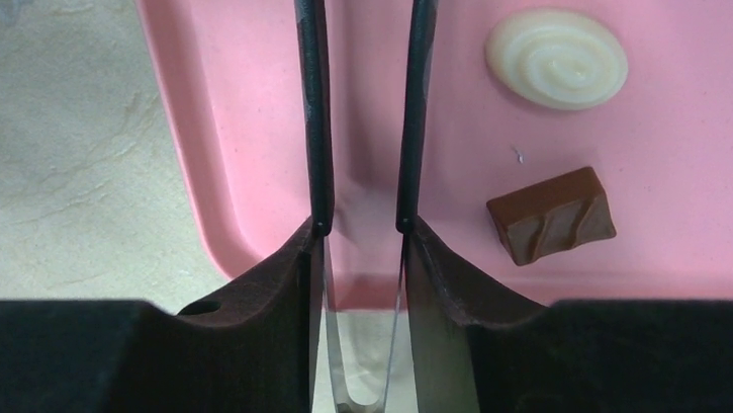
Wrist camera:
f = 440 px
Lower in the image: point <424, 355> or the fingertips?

point <424, 355>

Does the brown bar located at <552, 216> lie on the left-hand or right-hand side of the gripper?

right

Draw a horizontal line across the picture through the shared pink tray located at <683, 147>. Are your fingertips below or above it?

below

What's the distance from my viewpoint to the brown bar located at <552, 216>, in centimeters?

14

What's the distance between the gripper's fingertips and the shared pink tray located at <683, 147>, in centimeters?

10

